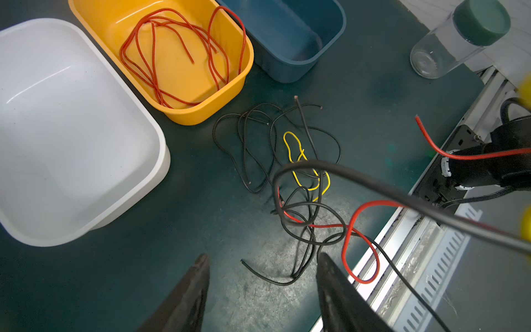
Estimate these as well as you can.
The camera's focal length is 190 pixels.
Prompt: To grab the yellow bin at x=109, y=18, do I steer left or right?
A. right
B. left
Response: B.

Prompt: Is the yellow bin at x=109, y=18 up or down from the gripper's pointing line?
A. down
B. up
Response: B.

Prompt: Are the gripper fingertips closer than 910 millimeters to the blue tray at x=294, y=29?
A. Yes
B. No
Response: A.

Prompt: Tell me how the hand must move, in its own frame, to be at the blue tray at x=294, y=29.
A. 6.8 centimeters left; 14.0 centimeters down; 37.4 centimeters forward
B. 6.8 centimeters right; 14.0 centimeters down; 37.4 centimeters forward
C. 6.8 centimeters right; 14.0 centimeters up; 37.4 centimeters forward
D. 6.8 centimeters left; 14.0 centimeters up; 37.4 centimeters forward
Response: C.

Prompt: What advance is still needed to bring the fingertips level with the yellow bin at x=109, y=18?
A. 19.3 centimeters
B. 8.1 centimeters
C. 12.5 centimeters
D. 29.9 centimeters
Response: D.

